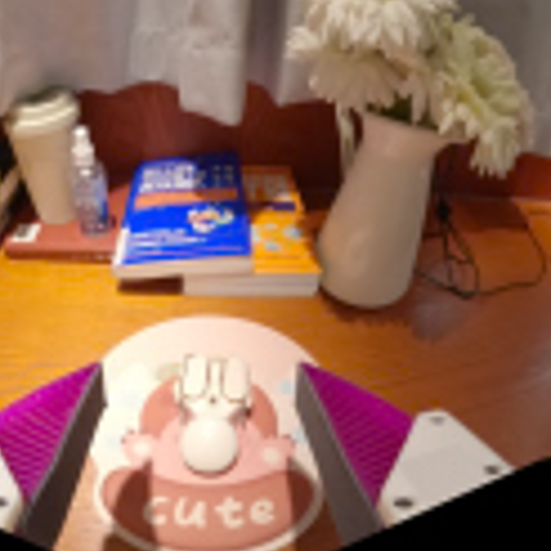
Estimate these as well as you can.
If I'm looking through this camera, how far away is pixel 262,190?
Approx. 51.2 centimeters.
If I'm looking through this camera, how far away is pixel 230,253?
Approx. 39.7 centimeters.
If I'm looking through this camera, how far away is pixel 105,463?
Approx. 27.6 centimeters.
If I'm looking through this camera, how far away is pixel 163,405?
Approx. 32.9 centimeters.
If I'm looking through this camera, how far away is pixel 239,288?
Approx. 42.4 centimeters.
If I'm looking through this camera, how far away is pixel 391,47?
Approx. 20.4 centimeters.
